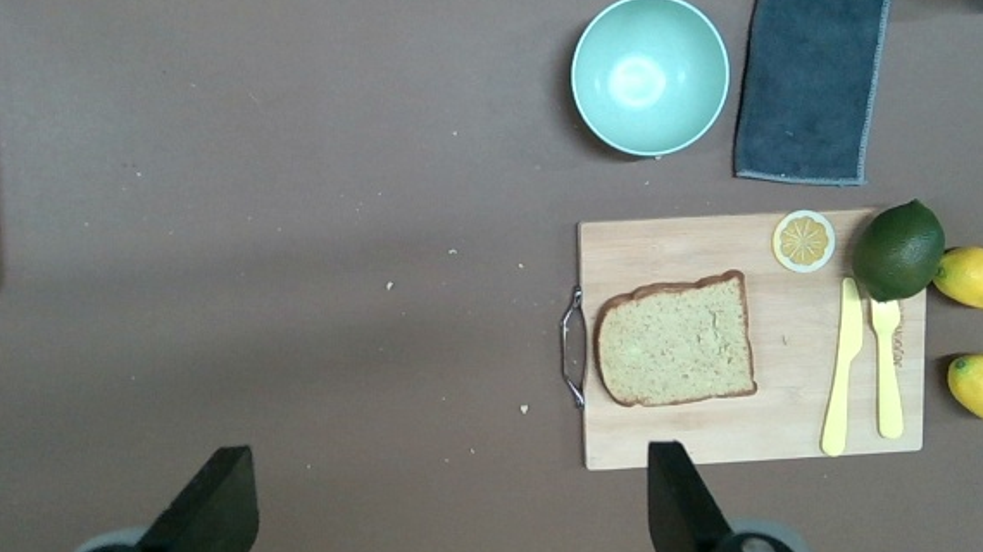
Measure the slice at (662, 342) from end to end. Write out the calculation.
Actual span ~ 14.4 cm
Edge pixels: (595, 351), (747, 332)
Span in pixels = sqrt((747 - 595)**2 + (351 - 332)**2) = 153 px
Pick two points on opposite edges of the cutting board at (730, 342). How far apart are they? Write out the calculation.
Actual span ~ 23.5 cm
Edge pixels: (724, 216), (736, 460)
Span in pixels = sqrt((736 - 724)**2 + (460 - 216)**2) = 244 px
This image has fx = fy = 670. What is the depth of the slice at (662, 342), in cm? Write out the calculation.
Depth = focal length * actual span / span in pixels = 670 * 14.4 / 153 = 63.1 cm
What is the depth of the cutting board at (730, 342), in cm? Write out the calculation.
Depth = focal length * actual span / span in pixels = 670 * 23.5 / 244 = 64.5 cm
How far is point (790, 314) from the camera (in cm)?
62.1
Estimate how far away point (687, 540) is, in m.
0.117
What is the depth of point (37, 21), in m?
0.585
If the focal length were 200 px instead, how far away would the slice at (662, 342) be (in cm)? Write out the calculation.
Depth = focal length * actual span / span in pixels = 200 * 14.4 / 153 = 18.8 cm
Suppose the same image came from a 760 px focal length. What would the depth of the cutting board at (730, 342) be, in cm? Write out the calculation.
Depth = focal length * actual span / span in pixels = 760 * 23.5 / 244 = 73.2 cm
